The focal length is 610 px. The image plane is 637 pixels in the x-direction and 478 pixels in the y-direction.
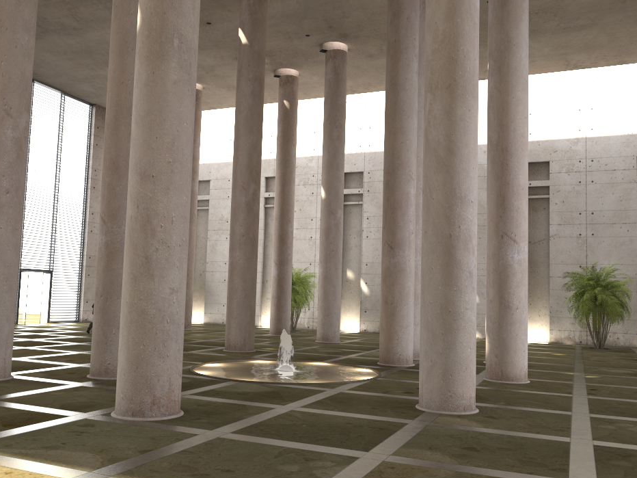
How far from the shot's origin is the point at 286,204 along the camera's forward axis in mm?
23696

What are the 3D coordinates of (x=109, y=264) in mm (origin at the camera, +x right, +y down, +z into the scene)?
(-3698, 459, 10665)

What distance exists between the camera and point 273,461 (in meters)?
5.62

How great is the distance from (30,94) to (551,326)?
67.8ft

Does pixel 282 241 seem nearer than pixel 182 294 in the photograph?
No

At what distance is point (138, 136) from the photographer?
25.1 feet

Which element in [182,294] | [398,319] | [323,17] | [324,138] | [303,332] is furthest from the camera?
[303,332]

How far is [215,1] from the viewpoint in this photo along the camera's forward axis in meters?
18.7

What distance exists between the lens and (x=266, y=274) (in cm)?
2967

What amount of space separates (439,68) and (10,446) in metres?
7.20

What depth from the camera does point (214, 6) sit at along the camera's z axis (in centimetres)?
1907

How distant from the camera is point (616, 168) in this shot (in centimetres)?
2388

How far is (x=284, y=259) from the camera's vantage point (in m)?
23.5

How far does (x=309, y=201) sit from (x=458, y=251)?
20627 mm

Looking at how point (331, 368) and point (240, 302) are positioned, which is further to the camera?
point (240, 302)

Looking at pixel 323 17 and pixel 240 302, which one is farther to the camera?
pixel 323 17

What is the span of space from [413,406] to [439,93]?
456 cm

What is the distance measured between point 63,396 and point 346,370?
6.07 m

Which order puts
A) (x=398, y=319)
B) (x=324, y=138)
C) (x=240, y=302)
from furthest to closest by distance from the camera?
(x=324, y=138), (x=240, y=302), (x=398, y=319)

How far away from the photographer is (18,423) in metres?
6.84

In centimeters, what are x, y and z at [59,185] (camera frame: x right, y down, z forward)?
(-1173, -241, 2735)

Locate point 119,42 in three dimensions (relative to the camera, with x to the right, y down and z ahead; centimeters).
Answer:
(-362, -358, 1106)

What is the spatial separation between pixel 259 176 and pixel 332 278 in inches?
213
